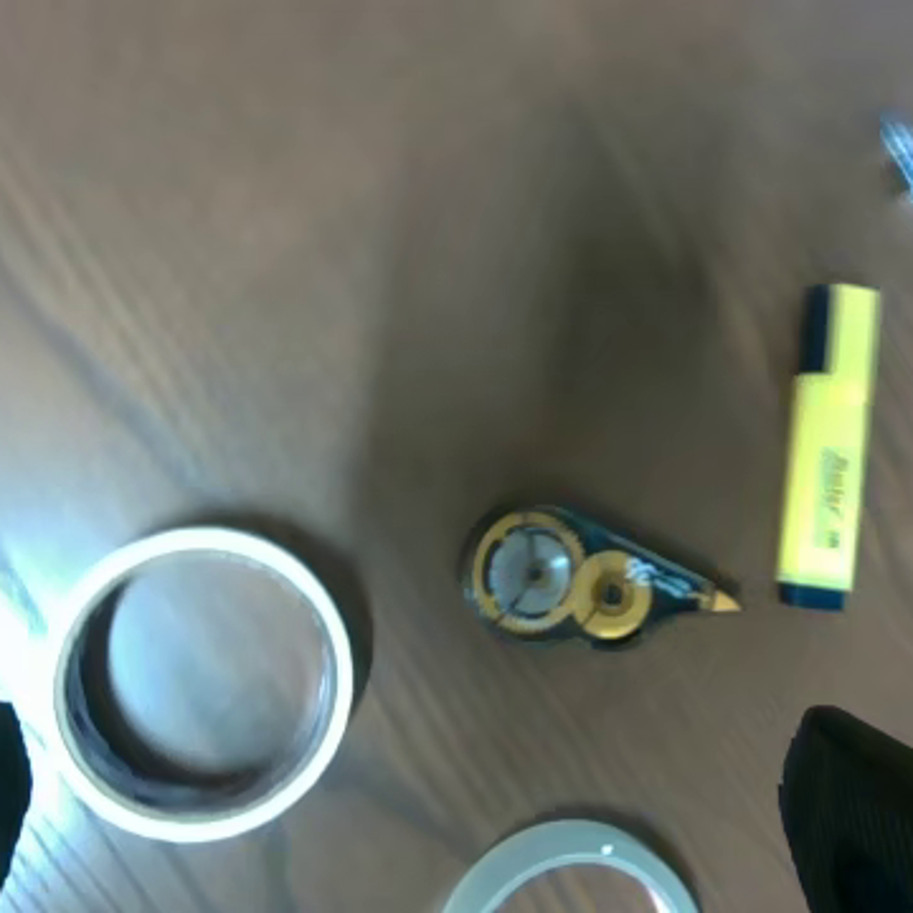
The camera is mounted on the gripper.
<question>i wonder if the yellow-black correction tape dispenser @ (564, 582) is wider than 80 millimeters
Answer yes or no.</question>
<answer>no</answer>
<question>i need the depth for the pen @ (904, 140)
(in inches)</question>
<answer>approx. 12.4 inches</answer>
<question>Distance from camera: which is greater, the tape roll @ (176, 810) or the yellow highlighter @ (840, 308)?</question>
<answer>the yellow highlighter</answer>
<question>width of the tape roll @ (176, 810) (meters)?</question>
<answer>approx. 0.090 meters</answer>
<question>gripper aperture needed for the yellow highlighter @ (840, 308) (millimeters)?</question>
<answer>approx. 26 millimeters</answer>
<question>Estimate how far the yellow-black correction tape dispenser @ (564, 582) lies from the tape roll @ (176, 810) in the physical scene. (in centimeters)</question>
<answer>approx. 14.1 centimeters</answer>
